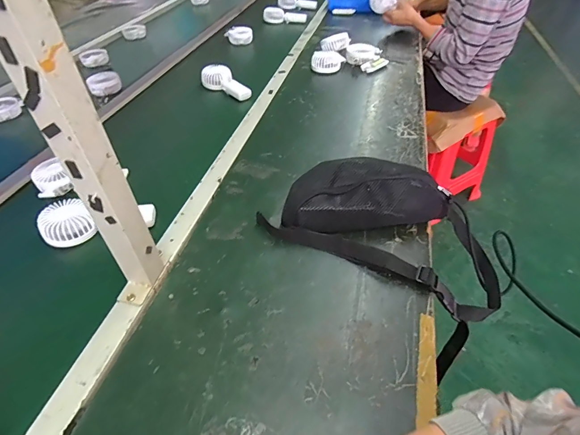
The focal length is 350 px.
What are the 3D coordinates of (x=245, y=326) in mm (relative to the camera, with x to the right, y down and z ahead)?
(-62, 149, 479)

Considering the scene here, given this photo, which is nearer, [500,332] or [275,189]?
[275,189]

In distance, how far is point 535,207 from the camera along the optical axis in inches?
64.41

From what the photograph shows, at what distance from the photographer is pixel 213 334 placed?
1.549 feet

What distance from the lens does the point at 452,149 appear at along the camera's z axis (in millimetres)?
1311

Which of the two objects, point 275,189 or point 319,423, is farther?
point 275,189

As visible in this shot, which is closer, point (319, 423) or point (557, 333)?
point (319, 423)

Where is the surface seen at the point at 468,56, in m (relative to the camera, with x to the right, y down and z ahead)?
(0.579, -0.524, 1.133)

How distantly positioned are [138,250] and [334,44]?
91.3cm

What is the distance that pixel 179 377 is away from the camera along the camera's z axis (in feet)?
1.42

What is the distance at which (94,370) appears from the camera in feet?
1.43

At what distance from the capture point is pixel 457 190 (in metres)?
1.55

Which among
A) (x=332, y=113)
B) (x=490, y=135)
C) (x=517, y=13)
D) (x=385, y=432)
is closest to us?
(x=385, y=432)

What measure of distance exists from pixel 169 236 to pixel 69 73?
1.017ft

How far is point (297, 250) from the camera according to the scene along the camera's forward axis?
0.57 meters

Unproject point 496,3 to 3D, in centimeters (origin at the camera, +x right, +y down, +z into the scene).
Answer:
(59.9, -62.2, 101.5)

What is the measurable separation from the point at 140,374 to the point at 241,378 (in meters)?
0.13

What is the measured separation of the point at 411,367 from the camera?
0.43m

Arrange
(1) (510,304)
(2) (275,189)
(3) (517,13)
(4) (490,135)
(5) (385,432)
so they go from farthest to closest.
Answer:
(4) (490,135) > (1) (510,304) > (3) (517,13) > (2) (275,189) > (5) (385,432)

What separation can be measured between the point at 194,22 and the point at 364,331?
1.77 metres

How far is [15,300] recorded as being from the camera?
0.50 m

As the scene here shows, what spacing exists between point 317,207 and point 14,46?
408 mm

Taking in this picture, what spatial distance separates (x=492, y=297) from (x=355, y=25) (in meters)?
1.26
